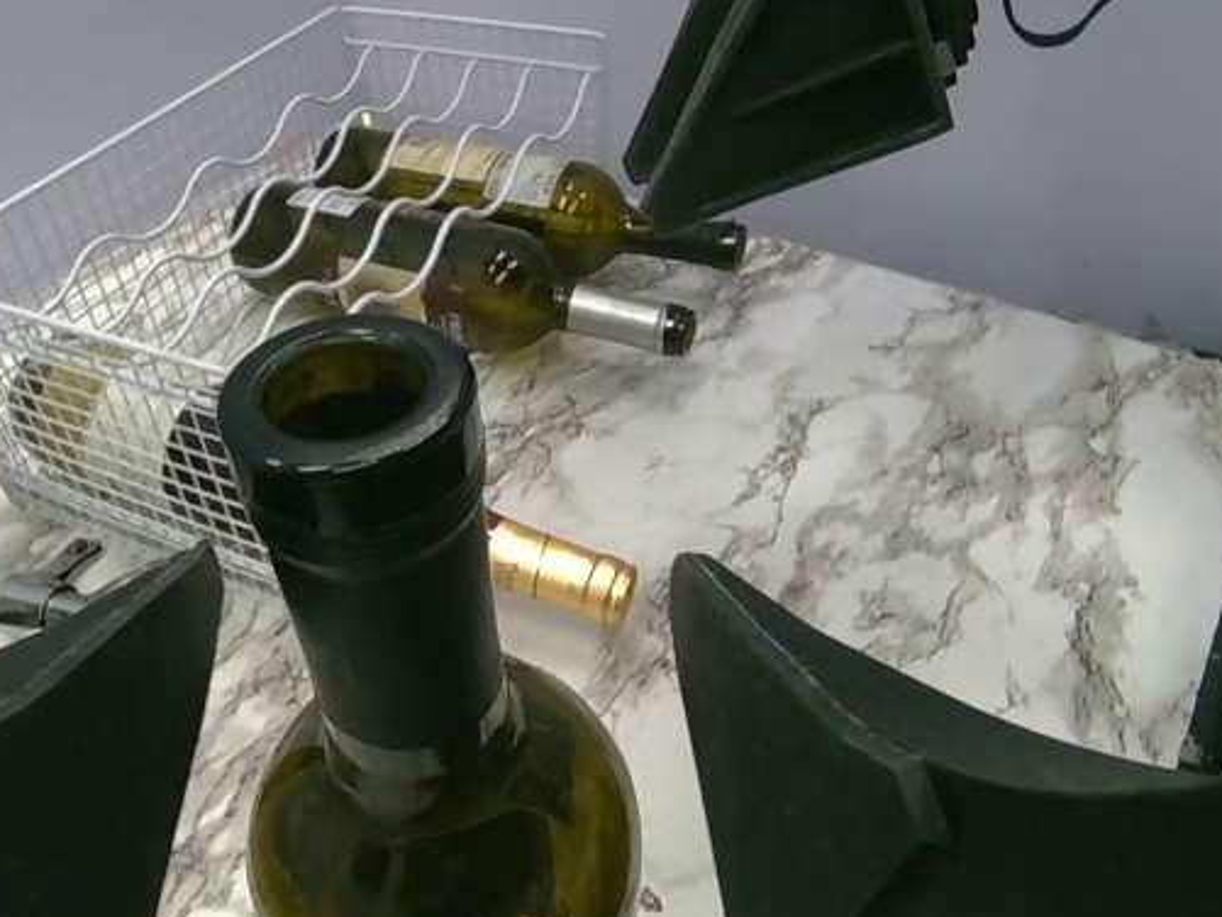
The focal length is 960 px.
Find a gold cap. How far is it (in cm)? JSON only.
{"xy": [535, 564], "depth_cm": 41.0}
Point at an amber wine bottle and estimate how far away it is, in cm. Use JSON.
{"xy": [567, 201], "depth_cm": 59.9}
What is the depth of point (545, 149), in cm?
67.5
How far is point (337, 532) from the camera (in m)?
0.105
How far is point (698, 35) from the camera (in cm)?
33.6
